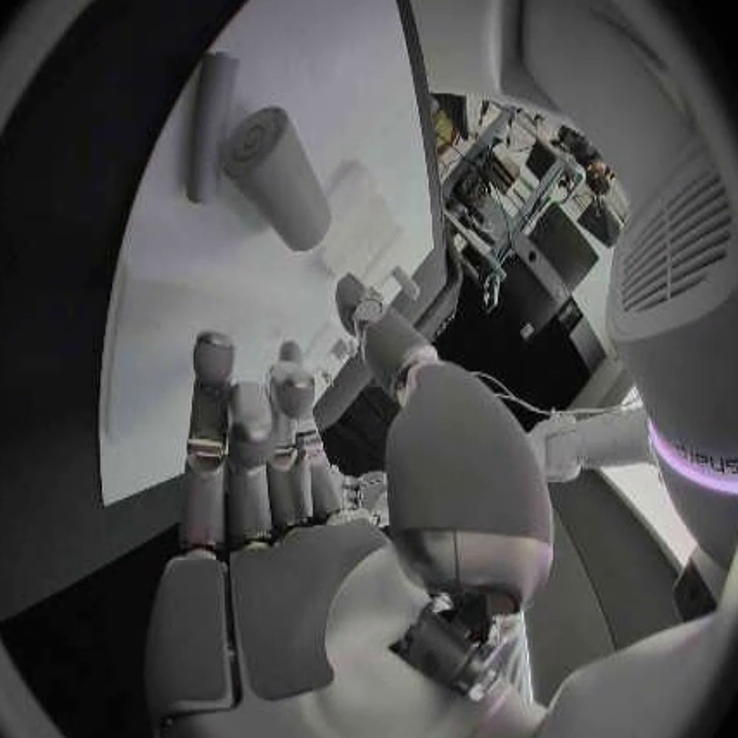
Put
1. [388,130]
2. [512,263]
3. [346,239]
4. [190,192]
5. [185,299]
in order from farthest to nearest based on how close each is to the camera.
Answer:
1. [512,263]
2. [346,239]
3. [388,130]
4. [185,299]
5. [190,192]

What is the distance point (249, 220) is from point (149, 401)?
0.131 meters

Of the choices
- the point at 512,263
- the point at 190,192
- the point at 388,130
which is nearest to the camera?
the point at 190,192

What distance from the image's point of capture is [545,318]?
0.988 meters

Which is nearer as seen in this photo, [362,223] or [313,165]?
[313,165]

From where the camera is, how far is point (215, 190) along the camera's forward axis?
80 millimetres

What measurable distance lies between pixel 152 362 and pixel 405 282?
27.2cm

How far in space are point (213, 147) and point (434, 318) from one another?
1135 mm

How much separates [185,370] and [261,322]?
0.071 meters

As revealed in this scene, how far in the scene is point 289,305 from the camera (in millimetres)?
198

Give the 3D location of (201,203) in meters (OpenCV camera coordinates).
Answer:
(-0.074, -0.062, 0.079)

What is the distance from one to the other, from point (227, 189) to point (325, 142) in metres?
0.064

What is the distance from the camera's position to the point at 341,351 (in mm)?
320

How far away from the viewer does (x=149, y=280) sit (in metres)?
0.084

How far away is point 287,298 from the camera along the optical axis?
7.50 inches

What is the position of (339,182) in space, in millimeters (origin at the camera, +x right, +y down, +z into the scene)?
(-19, -107, 146)

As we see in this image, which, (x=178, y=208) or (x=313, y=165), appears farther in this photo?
(x=313, y=165)

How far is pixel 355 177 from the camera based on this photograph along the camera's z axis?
0.153 m

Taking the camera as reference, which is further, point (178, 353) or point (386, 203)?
point (386, 203)

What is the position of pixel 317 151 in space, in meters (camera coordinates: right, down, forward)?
(-0.029, -0.106, 0.117)

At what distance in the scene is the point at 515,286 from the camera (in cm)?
106.8

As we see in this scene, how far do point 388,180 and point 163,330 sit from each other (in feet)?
0.649

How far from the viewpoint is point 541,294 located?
0.971 metres
